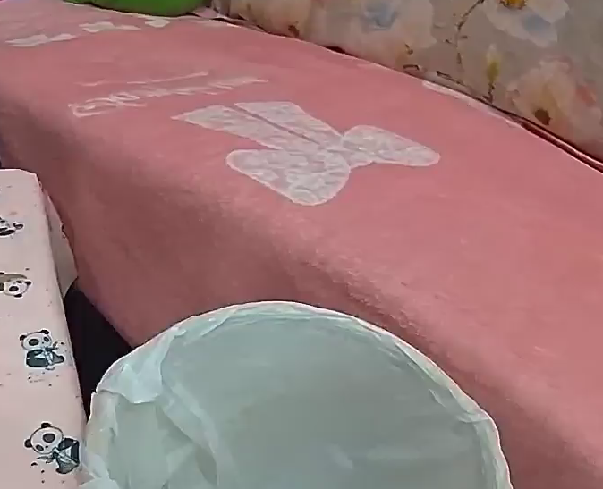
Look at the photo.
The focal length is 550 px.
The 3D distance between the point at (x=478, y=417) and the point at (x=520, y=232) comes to 10.1 inches.
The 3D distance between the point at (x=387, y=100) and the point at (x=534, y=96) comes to 11.8 inches.
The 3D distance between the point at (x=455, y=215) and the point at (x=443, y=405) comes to 8.8 inches.
